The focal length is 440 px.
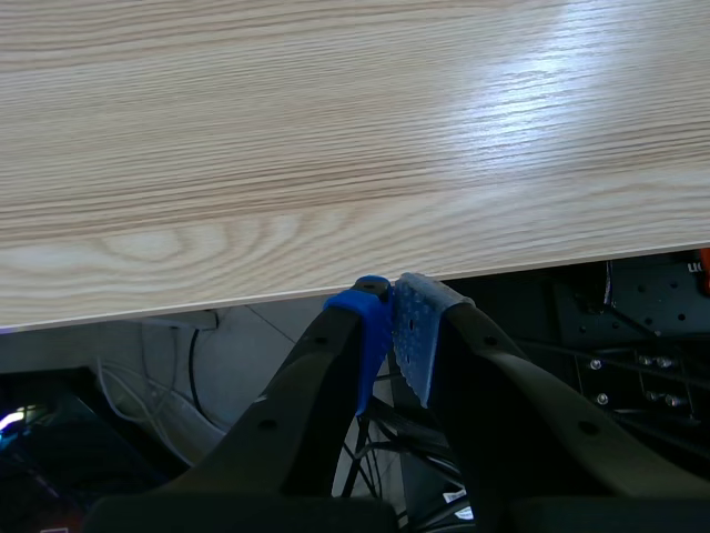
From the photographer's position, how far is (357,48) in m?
0.201

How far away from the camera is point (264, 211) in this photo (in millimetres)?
190

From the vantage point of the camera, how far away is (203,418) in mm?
865

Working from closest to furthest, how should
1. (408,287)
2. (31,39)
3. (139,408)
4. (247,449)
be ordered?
(247,449), (408,287), (31,39), (139,408)

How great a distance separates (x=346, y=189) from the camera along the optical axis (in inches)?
7.49

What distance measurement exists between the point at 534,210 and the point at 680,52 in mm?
101

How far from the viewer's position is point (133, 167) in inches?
7.68

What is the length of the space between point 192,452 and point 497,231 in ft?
2.811

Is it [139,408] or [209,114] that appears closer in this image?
[209,114]

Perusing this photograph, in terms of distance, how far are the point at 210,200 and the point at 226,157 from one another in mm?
21

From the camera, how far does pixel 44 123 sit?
0.200m

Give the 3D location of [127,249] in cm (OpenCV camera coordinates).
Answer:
(-10.1, -1.1, 18.9)

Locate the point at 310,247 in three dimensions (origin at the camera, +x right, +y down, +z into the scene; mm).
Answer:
(-21, -12, 187)

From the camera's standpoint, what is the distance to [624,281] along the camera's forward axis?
0.389 m

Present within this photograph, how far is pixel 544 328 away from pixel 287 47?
319 mm

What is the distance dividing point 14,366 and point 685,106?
1138 mm

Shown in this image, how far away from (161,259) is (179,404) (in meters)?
0.783

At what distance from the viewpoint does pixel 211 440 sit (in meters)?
0.858

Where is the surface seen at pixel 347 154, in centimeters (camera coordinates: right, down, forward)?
(-0.5, -5.3, 19.3)

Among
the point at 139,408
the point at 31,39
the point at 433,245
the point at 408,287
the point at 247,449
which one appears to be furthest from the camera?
the point at 139,408

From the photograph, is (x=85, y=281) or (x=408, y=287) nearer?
(x=408, y=287)

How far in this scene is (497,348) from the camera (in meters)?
0.089
